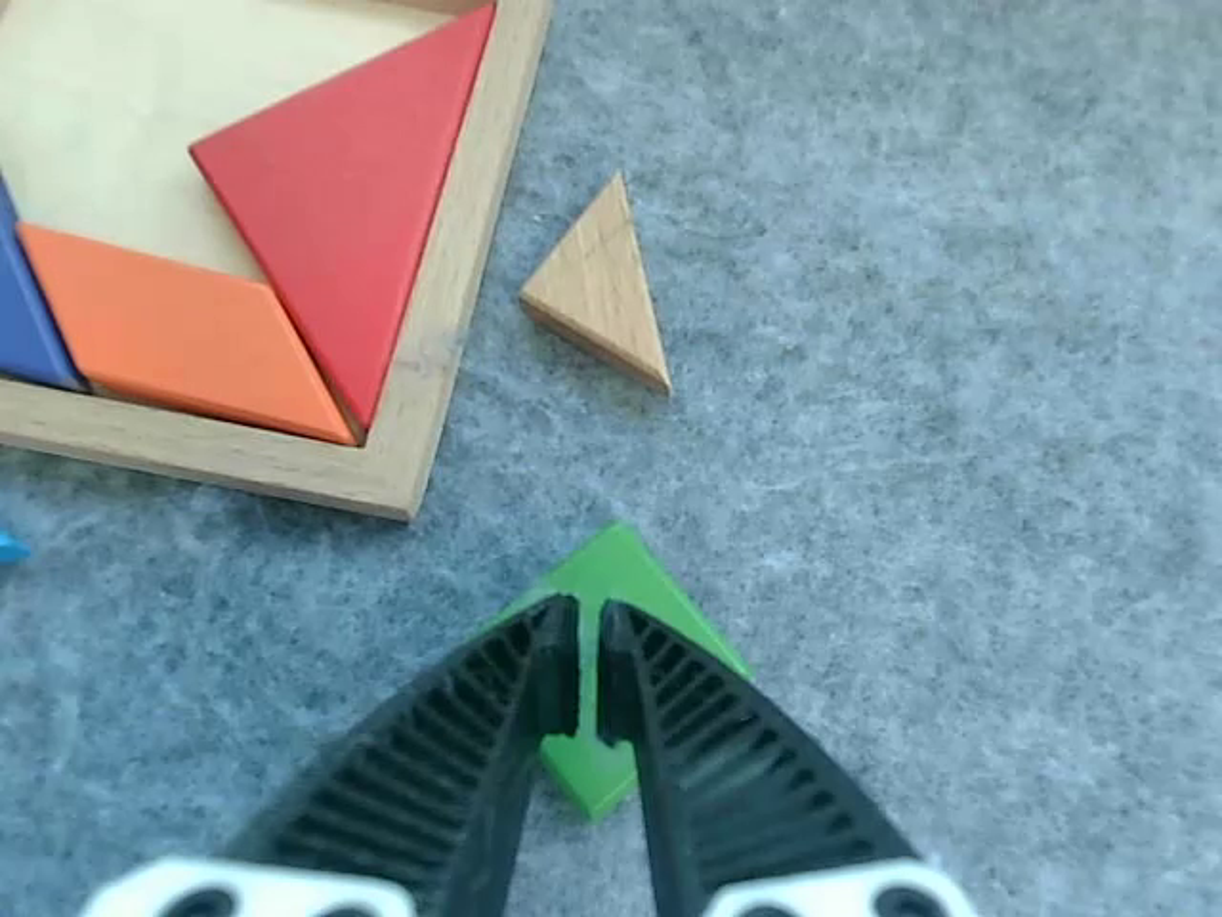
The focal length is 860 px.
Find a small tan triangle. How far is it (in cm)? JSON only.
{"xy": [602, 287], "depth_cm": 16.0}
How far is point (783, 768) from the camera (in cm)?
9.1
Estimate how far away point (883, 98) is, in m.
0.19
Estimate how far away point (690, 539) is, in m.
0.15
